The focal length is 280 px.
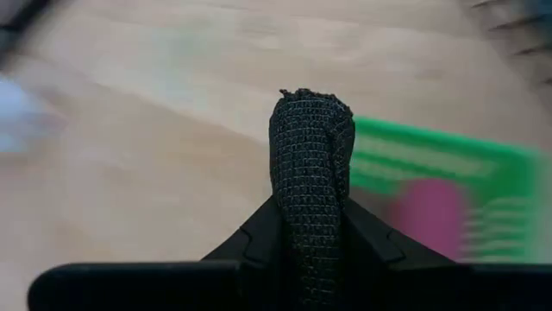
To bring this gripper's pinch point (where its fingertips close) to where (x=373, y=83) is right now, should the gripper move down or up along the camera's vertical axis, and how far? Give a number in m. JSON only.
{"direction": "up", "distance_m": 0.081}

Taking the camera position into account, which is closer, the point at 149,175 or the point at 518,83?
the point at 518,83

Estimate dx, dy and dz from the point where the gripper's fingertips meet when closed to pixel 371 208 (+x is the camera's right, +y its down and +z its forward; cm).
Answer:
(5.4, 1.6, 8.2)

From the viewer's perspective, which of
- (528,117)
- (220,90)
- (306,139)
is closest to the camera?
(306,139)

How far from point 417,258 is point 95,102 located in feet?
1.243

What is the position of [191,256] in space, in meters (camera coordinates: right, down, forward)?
(-0.066, 0.076, 0.214)

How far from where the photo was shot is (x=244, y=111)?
0.260 metres

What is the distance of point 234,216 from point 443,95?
0.187 metres

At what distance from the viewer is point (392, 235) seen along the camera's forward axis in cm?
7.0

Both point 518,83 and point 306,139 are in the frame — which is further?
point 518,83

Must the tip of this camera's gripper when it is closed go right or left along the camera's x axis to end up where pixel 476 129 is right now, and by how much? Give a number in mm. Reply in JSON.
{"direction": "right", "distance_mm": 130}

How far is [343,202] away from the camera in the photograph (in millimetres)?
91

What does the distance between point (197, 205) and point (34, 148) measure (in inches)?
9.62

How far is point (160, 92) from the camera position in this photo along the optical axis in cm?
30.5

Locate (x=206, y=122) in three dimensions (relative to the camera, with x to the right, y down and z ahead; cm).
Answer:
(-6.9, -3.4, 26.8)

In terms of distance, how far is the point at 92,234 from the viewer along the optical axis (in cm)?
24.9

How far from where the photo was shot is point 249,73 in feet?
0.914

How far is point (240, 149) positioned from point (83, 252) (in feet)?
0.544

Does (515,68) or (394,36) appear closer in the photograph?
(515,68)

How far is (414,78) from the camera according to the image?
22.6cm

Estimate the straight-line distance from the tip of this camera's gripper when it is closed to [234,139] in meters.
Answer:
0.153

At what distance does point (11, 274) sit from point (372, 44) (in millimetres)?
392

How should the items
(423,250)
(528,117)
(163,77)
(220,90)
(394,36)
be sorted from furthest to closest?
(163,77) → (220,90) → (394,36) → (528,117) → (423,250)

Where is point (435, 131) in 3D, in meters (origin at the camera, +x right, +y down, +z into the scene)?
(0.115, -0.019, 0.203)

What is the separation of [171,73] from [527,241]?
338 millimetres

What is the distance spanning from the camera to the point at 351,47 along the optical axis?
25.7 centimetres

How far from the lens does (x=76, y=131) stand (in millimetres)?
317
